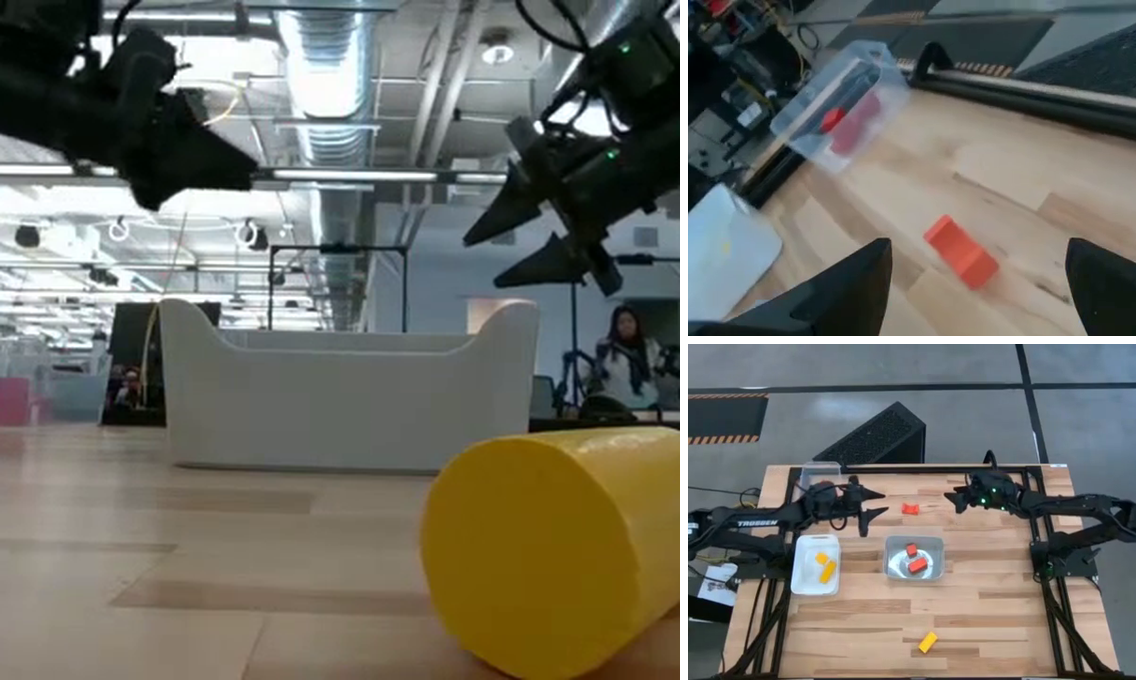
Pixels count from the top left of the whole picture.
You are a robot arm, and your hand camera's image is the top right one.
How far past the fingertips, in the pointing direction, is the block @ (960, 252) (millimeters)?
168 mm
